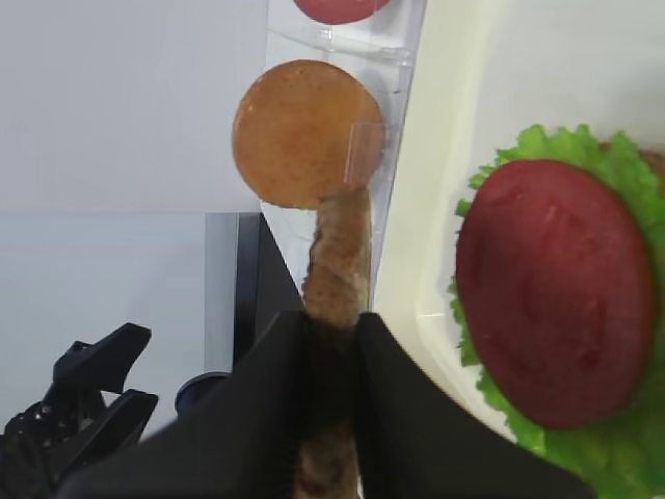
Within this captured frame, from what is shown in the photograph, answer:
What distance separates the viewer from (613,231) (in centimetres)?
13.5

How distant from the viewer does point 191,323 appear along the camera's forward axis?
109.3cm

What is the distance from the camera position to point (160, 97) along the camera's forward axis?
2.349 feet

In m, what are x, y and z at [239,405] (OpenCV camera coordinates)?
(-0.014, 0.026, 0.076)

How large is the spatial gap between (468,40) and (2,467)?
1.337 feet

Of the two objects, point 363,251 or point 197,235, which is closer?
point 363,251

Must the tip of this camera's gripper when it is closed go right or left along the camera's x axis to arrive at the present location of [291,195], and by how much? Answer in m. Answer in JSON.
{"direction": "left", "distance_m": 0.028}

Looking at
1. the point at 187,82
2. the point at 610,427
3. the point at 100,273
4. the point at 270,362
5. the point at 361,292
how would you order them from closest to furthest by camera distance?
the point at 270,362 → the point at 361,292 → the point at 610,427 → the point at 187,82 → the point at 100,273

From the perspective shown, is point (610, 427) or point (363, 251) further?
point (610, 427)

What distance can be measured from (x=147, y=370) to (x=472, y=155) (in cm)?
102.6

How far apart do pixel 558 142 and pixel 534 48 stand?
0.063 meters

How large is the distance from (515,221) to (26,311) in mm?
1043

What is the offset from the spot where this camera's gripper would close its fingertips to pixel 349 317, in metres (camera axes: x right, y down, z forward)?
(0.004, -0.007, -0.012)

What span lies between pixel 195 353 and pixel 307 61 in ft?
3.064

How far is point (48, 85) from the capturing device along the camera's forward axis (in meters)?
0.668

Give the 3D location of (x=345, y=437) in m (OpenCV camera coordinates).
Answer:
(0.002, 0.042, 0.105)

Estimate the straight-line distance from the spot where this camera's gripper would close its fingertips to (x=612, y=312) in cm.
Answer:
7.5

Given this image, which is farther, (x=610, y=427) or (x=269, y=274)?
(x=269, y=274)

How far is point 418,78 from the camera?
25.1 centimetres

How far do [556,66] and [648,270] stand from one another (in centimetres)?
9.6

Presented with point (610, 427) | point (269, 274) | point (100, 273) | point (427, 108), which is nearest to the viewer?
point (610, 427)

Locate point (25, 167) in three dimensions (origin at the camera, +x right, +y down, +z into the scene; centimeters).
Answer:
(-41.8, -8.9, 69.1)

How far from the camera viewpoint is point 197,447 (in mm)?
63

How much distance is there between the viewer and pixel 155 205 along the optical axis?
2.525 ft

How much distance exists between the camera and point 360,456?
0.102m

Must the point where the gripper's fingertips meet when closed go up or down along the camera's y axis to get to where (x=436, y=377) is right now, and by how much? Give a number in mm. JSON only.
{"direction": "down", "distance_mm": 52}

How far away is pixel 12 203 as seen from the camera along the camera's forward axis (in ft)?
2.298
